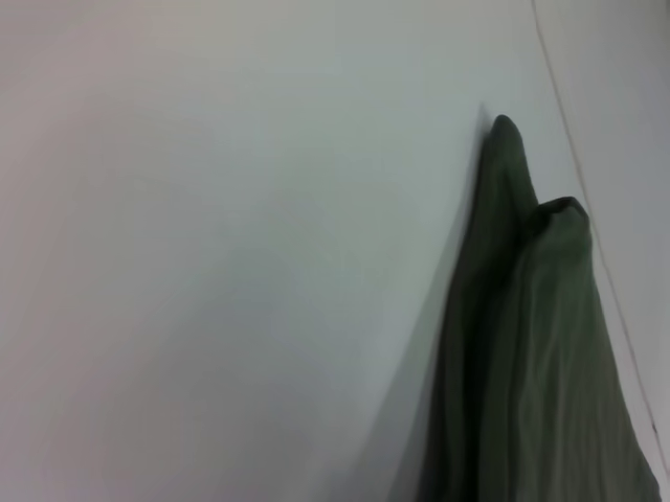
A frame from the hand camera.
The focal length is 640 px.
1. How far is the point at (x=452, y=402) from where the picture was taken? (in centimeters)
about 22.5 cm
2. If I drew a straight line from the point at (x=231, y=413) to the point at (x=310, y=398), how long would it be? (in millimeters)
about 28 mm
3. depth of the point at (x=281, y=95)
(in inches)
about 6.2 in
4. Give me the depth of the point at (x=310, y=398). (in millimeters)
about 159 mm
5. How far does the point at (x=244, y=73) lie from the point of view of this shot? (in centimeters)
about 14.8 cm
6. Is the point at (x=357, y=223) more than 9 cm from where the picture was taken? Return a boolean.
true
